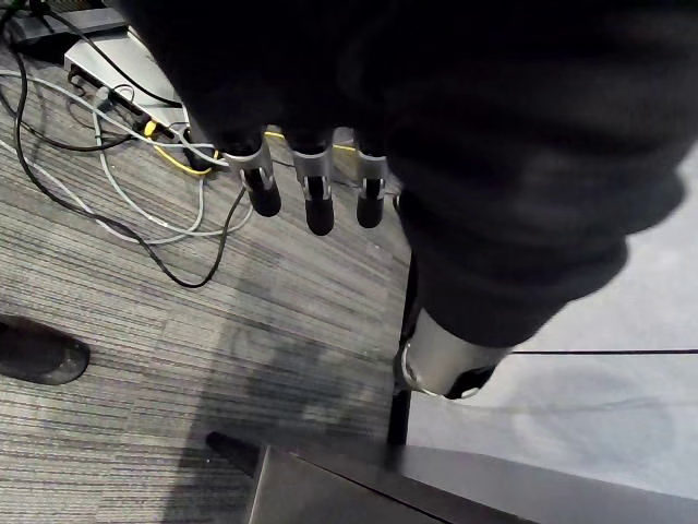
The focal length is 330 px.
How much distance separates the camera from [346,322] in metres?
0.765

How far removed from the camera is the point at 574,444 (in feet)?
1.764

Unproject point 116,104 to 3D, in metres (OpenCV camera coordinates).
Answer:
(-0.396, -0.277, 0.529)

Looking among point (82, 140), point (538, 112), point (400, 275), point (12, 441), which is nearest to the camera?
point (538, 112)

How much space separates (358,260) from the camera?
32.83 inches

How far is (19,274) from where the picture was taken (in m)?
0.421

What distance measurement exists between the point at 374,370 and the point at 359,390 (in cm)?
6.5

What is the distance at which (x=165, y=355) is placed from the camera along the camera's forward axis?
507 mm

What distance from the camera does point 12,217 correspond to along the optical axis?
42.8cm

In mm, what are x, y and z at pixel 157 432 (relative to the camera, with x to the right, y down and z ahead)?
(-295, 232, 479)

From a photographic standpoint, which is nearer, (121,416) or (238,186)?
(121,416)

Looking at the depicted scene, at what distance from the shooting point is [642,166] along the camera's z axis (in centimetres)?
4.8

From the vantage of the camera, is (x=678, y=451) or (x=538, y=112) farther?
(x=678, y=451)

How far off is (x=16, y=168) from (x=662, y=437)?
98.6 centimetres

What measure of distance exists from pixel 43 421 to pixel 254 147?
526 millimetres

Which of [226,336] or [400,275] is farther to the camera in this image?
[400,275]

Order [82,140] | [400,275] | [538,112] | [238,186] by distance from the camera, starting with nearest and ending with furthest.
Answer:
[538,112] → [82,140] → [238,186] → [400,275]

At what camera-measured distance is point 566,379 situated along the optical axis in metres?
0.580

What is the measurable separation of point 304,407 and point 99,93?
643 millimetres

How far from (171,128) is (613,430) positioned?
2.873ft

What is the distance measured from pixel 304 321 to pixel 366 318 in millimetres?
181

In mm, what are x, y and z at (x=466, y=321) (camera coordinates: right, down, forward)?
(25, 11, 77)

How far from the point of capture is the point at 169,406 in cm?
49.5
